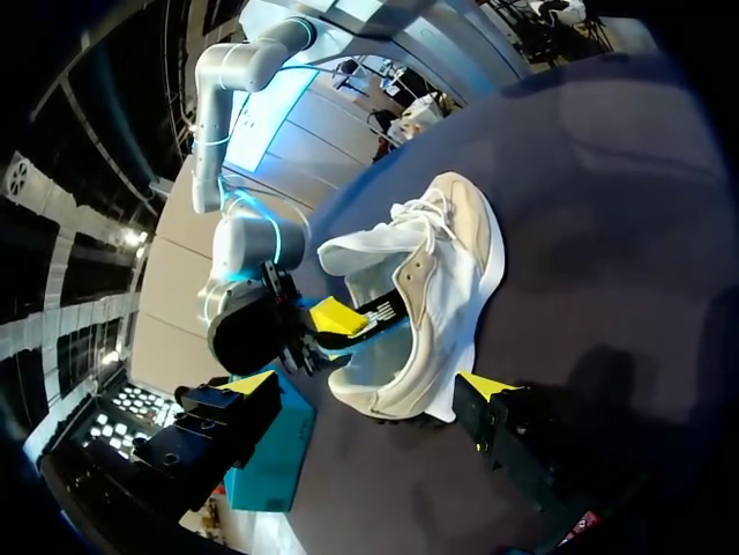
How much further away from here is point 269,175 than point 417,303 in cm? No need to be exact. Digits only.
184
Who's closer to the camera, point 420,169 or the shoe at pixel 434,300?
shoe at pixel 434,300
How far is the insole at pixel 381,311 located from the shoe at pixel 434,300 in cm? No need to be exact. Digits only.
4
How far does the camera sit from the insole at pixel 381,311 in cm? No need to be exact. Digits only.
19
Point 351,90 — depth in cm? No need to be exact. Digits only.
226
